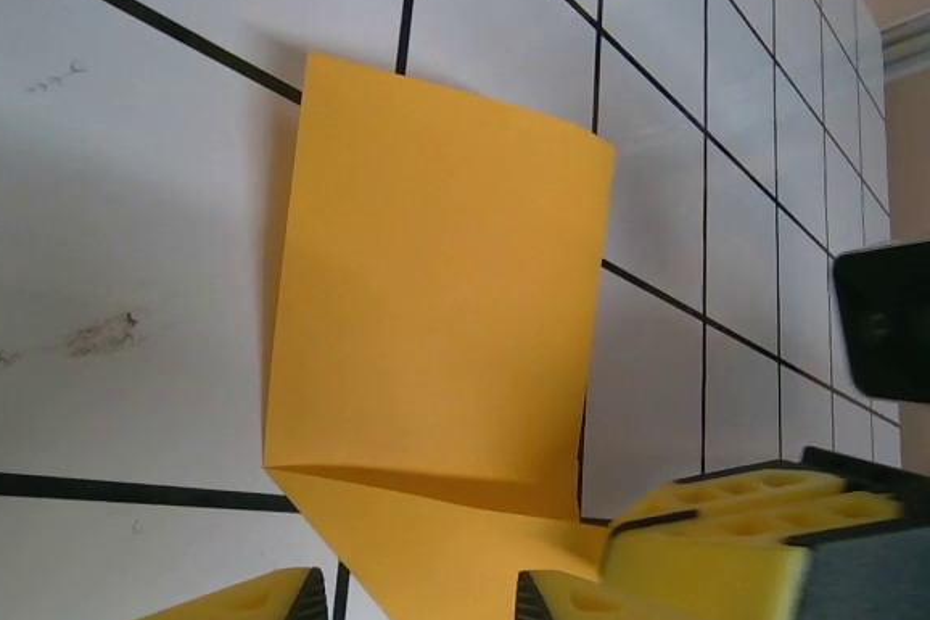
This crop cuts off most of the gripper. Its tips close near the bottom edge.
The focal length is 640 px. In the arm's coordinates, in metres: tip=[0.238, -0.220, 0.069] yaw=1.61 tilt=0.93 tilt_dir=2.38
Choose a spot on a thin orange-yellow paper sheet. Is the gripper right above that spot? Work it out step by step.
Thin orange-yellow paper sheet: pixel (441, 248)
Going straight down, the gripper lands at: (225, 549)
Offset right in the image: about 0.054 m
Offset up in the image: about 0.076 m
Image right, in the arm's axes = (cos(yaw), sin(yaw)) = (cos(1.61), sin(1.61)) = (-0.039, 0.999)
Image up, in the arm's axes = (-sin(yaw), cos(yaw)) = (-0.999, -0.039)
Move = offset right * image right + offset up * image up = 0.054 * (-0.039, 0.999) + 0.076 * (-0.999, -0.039) = (-0.078, 0.051) m
Target = tip + move = (0.238, -0.220) + (-0.078, 0.051) = (0.160, -0.169) m
Distance to move = sqrt((-0.078)^2 + 0.051^2) = 0.093 m
Lined up (within 0.02 m)? 0.093 >= 0.02, so no
